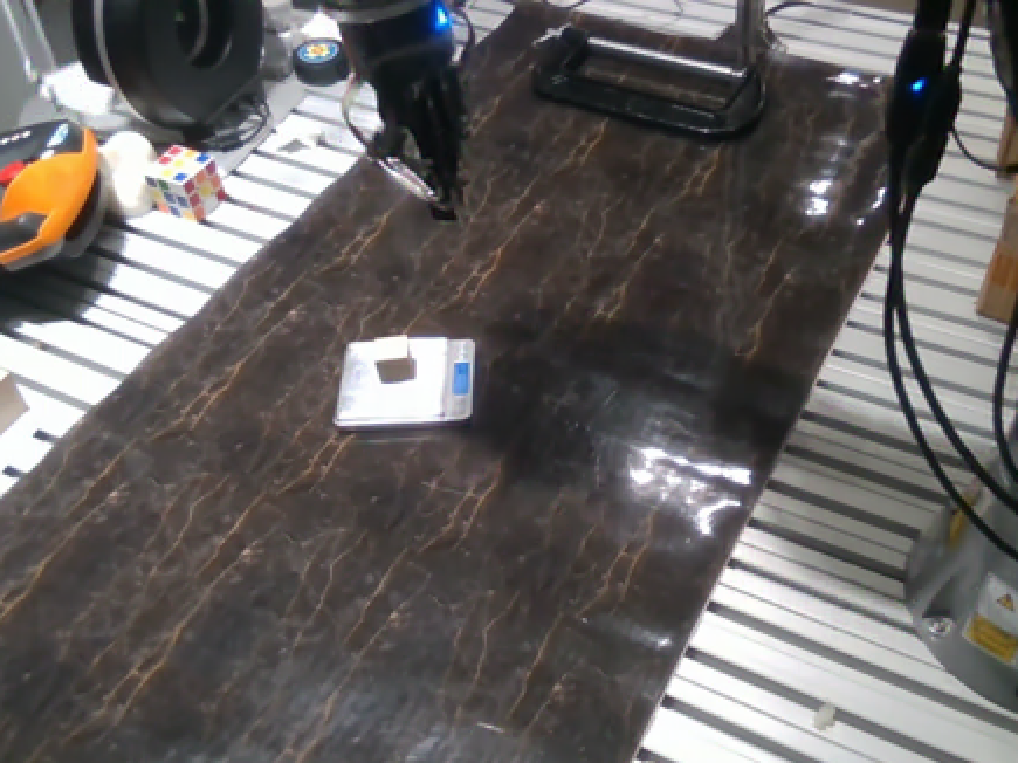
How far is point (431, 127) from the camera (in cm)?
77.8
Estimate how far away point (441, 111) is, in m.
0.794
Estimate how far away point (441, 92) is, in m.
0.782
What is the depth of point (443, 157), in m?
0.826
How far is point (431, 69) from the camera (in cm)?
73.8
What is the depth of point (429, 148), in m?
0.789
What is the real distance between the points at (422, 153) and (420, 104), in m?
0.041
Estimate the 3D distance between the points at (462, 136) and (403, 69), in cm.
10.9
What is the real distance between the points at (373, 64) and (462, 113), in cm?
11.1
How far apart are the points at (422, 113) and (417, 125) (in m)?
0.009
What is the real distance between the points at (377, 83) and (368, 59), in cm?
1.7
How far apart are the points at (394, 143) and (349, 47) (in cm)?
6.8
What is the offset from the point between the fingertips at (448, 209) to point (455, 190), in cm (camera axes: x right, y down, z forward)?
0.7, -1.3, -0.9
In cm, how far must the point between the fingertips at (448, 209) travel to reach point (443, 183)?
3.6
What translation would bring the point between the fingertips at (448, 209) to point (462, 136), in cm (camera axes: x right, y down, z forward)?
1.3, -5.2, -2.0
